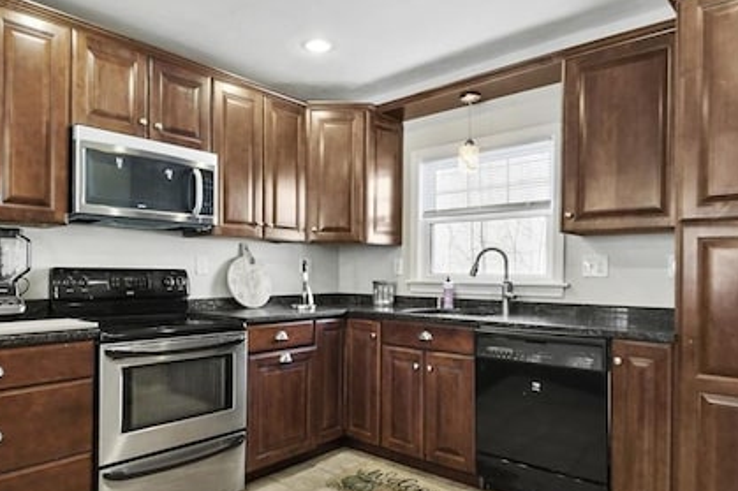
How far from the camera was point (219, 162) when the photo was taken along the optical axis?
316cm

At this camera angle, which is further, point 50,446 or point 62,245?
point 62,245

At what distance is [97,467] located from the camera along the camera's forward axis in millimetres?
2153

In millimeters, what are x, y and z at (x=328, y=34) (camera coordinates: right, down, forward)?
(-242, -1192, 3055)

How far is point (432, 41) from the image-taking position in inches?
126

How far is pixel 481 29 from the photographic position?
10.0 ft

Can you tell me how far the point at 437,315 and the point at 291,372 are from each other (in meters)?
0.92

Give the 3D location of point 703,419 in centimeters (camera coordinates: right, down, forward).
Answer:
(136, 72, 226)

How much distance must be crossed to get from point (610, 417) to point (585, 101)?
1586 millimetres

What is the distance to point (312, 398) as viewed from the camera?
126 inches

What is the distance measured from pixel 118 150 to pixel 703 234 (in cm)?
267

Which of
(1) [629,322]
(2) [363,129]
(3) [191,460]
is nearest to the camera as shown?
(3) [191,460]

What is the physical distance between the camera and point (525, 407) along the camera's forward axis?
8.85ft

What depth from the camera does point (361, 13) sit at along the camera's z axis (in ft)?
9.23

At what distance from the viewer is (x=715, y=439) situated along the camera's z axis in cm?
223

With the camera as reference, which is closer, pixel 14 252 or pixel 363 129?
pixel 14 252

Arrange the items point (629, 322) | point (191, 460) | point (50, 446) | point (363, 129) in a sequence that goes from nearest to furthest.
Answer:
point (50, 446)
point (191, 460)
point (629, 322)
point (363, 129)

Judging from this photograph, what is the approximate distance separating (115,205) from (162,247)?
2.18ft

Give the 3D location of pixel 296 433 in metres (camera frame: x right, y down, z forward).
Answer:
(-0.44, 1.14, 3.09)

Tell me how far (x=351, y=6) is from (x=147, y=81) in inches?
44.9

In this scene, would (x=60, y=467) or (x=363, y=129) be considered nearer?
(x=60, y=467)

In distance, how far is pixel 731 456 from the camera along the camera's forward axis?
2.19 metres

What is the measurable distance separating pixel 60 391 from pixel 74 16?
180cm
